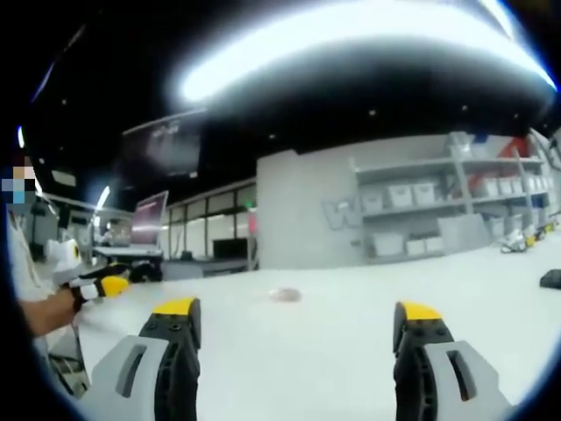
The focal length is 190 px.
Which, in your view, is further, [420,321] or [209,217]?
[209,217]

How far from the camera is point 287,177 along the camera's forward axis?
3176 millimetres

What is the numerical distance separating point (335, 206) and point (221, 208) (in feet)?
9.01

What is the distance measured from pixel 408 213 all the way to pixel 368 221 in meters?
0.66

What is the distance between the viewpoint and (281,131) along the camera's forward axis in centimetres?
286.9

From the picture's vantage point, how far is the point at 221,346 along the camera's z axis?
20.1 centimetres

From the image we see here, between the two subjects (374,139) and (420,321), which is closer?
(420,321)

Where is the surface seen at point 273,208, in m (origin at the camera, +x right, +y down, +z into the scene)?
(-0.319, -0.152, 3.157)

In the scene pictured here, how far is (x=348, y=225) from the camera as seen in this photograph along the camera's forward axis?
282.7 cm

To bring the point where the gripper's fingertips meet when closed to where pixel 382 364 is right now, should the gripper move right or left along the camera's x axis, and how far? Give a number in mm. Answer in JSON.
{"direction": "right", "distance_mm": 88}

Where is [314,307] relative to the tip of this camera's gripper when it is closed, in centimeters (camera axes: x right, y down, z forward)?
(4.0, 15.9, 27.6)

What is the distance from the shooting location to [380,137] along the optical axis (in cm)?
280.1

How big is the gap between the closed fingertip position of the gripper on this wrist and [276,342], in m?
0.17

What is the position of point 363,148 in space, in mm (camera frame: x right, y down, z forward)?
(1224, -1187, 2901)

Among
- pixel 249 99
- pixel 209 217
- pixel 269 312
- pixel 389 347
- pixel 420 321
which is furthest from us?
pixel 209 217

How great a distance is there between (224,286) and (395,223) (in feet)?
8.40

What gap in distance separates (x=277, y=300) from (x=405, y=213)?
104.16 inches

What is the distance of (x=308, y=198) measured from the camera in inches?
121.78

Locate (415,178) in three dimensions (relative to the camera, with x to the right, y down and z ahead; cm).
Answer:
(189.8, -59.7, 236.4)

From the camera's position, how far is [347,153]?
2.99m

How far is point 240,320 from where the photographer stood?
319mm

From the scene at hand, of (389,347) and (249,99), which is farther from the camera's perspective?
(249,99)

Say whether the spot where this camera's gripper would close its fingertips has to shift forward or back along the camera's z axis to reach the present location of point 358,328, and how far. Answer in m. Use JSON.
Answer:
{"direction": "forward", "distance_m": 0.125}

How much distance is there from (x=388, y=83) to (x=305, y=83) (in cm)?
110.8

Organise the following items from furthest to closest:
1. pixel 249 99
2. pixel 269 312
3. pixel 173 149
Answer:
pixel 249 99, pixel 173 149, pixel 269 312

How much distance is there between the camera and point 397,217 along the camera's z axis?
97.58 inches

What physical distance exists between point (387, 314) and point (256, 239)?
2920 millimetres
